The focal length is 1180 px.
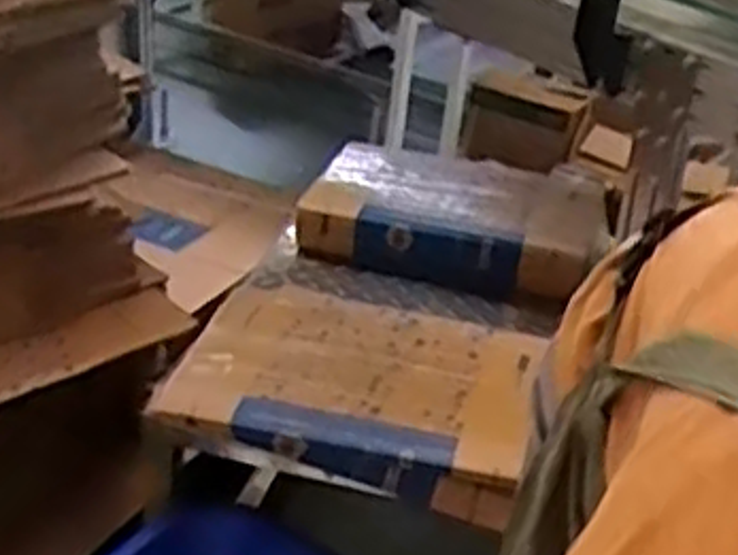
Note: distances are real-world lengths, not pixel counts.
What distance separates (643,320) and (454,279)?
3.168ft

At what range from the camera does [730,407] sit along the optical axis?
0.55m

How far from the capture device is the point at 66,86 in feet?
4.51

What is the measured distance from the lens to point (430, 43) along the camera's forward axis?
2.92m

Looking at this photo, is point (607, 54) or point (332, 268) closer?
point (607, 54)

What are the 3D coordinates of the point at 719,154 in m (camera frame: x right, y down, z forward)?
(0.386, -0.136, 1.298)

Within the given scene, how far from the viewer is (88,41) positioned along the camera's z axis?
4.479 ft

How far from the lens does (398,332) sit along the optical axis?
4.741 ft

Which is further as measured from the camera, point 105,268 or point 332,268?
point 332,268

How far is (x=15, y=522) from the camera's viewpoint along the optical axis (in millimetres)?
1599

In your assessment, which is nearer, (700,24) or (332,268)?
(700,24)

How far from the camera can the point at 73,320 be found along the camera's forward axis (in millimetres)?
1425

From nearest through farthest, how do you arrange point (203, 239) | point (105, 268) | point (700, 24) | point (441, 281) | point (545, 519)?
point (545, 519) → point (700, 24) → point (105, 268) → point (441, 281) → point (203, 239)

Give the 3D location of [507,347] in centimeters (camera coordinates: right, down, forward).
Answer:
(16.7, 8.5, 142.2)

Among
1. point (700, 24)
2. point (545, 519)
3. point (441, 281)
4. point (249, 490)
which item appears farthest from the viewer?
point (249, 490)

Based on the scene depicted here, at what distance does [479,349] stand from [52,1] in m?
0.62

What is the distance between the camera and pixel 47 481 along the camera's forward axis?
159.4 centimetres

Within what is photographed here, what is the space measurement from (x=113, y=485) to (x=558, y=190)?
79.9 centimetres

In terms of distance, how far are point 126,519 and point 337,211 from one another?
0.54 meters

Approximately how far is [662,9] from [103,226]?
69.5 cm

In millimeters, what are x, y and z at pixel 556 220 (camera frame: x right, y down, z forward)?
(285, -87, 1801)

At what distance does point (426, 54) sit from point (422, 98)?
0.11 meters

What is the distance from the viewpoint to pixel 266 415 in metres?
1.30
